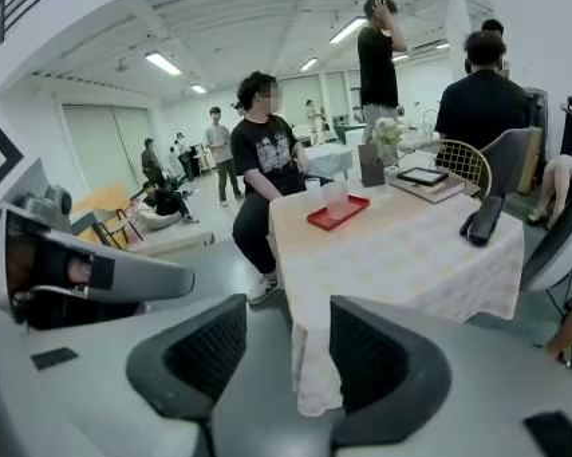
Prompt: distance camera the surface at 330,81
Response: 169.7 inches from the camera.

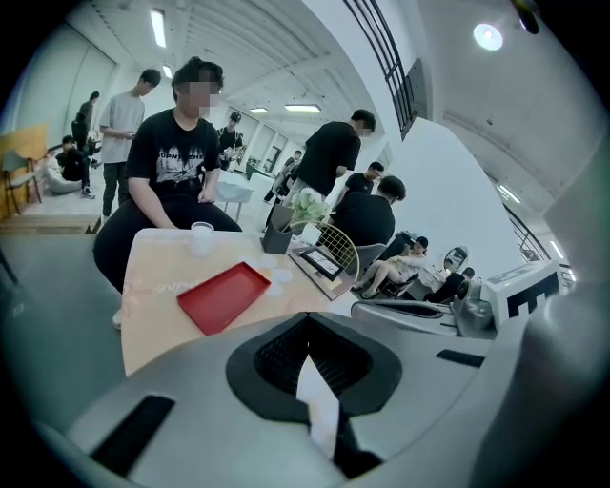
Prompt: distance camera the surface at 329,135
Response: 40.5 inches from the camera.

